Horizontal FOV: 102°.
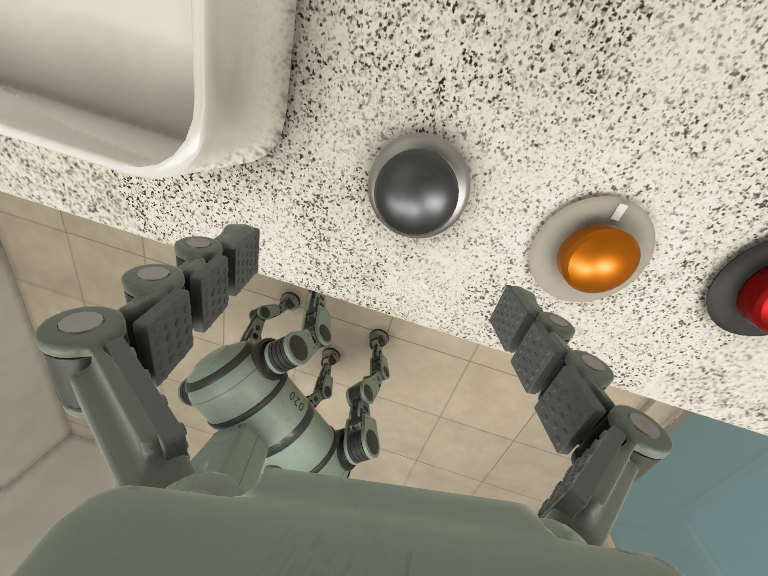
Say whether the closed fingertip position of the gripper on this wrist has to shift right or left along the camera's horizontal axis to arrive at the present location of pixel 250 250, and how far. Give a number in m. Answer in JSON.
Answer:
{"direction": "left", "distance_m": 0.056}

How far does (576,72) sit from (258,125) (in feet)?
0.859

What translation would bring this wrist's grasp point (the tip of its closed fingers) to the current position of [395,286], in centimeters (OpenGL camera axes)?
(1.4, -0.3, -21.7)

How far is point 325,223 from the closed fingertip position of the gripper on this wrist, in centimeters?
21.6

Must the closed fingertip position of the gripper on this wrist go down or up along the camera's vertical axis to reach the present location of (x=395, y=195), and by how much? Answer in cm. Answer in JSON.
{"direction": "up", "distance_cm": 7.5}

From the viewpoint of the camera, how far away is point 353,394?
1052mm

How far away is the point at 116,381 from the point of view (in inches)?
2.43

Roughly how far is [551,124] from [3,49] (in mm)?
523

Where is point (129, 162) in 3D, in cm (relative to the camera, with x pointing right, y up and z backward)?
(-18.2, 9.0, -22.4)

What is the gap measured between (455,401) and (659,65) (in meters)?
1.527

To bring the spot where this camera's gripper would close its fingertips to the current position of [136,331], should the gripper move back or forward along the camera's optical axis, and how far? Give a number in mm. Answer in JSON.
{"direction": "back", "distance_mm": 73}

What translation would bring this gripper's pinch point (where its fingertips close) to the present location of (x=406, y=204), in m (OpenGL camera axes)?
(0.020, 0.068, -0.123)

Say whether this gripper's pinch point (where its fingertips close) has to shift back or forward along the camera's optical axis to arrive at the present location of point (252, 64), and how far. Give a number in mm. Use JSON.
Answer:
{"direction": "forward", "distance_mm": 77}

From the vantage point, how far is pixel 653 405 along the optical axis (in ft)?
4.417

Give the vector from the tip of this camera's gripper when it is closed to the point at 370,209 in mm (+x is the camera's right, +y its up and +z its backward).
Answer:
(-14, 78, -180)

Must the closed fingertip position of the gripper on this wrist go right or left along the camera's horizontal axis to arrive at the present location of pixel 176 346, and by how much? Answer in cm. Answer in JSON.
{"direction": "left", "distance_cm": 6.0}

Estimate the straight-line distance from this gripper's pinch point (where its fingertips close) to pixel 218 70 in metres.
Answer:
0.174

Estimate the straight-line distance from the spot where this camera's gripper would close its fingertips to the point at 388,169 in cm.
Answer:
15.3

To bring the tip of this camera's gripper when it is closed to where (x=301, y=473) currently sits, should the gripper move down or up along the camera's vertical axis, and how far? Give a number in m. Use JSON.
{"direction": "down", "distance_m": 0.032}

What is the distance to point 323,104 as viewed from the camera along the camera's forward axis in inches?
11.50
